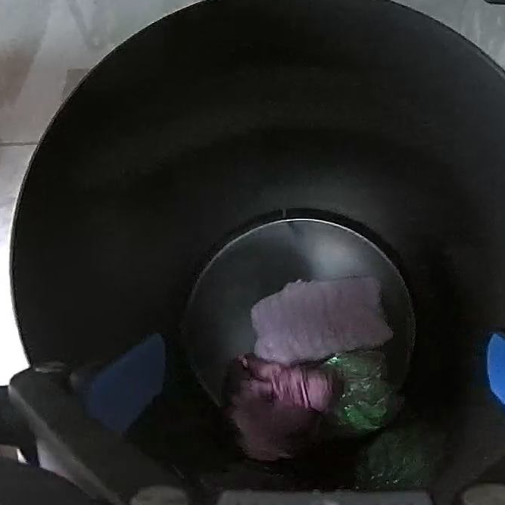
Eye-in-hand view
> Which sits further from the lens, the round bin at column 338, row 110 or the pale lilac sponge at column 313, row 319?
the pale lilac sponge
